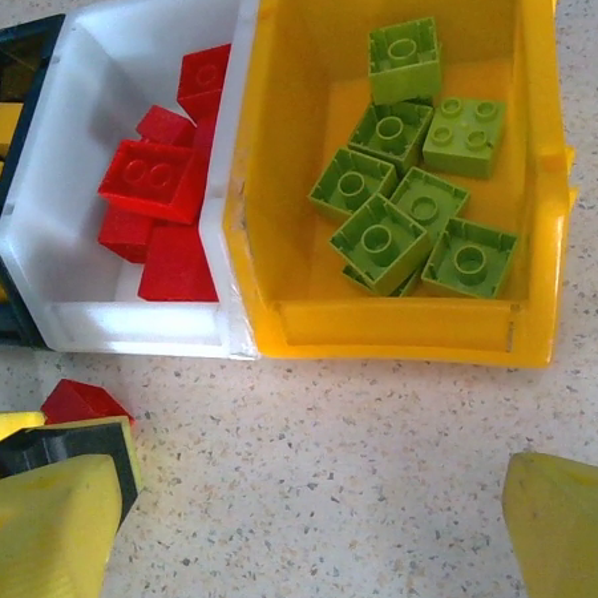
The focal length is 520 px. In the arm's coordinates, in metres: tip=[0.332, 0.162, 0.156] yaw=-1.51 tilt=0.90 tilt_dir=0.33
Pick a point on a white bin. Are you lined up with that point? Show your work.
White bin: at (116, 63)
Spot straight below the gripper: (419, 496)
Offset right in the picture ≈ -0.147 m
Offset up in the picture ≈ 0.236 m
Picture right, in the arm's axes = (cos(yaw), sin(yaw)) = (cos(-1.51), sin(-1.51)) = (0.061, -0.998)
Picture up, in the arm's axes = (-sin(yaw), cos(yaw)) = (0.998, 0.061)
Move = offset right × picture right + offset up × picture up = -0.147 × (0.061, -0.998) + 0.236 × (0.998, 0.061) = (0.227, 0.161) m
New position = tip + move = (0.332, 0.162) + (0.227, 0.161) = (0.559, 0.323) m
Distance to move = √(0.227² + 0.161²) = 0.278 m
Lined up (within 0.02 m)? 0.278 ≥ 0.02, so no
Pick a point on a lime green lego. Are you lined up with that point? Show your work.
Lime green lego: at (355, 176)
Spot straight below the gripper: (419, 496)
Offset right in the picture ≈ -0.013 m
Offset up in the picture ≈ 0.143 m
Picture right, in the arm's axes = (cos(yaw), sin(yaw)) = (cos(-1.51), sin(-1.51)) = (0.061, -0.998)
Picture up, in the arm's axes = (-sin(yaw), cos(yaw)) = (0.998, 0.061)
Move = offset right × picture right + offset up × picture up = -0.013 × (0.061, -0.998) + 0.143 × (0.998, 0.061) = (0.142, 0.022) m
New position = tip + move = (0.332, 0.162) + (0.142, 0.022) = (0.474, 0.184) m
Distance to move = √(0.142² + 0.022²) = 0.144 m
Lined up (within 0.02 m)? 0.144 ≥ 0.02, so no
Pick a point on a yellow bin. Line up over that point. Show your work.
Yellow bin: at (307, 93)
Spot straight below the gripper: (419, 496)
Offset right in the picture ≈ -0.033 m
Offset up in the picture ≈ 0.190 m
Picture right, in the arm's axes = (cos(yaw), sin(yaw)) = (cos(-1.51), sin(-1.51)) = (0.061, -0.998)
Picture up, in the arm's axes = (-sin(yaw), cos(yaw)) = (0.998, 0.061)
Move = offset right × picture right + offset up × picture up = -0.033 × (0.061, -0.998) + 0.190 × (0.998, 0.061) = (0.188, 0.045) m
New position = tip + move = (0.332, 0.162) + (0.188, 0.045) = (0.520, 0.207) m
Distance to move = √(0.188² + 0.045²) = 0.193 m
Lined up before moving (within 0.02 m)? 0.193 ≥ 0.02, so no
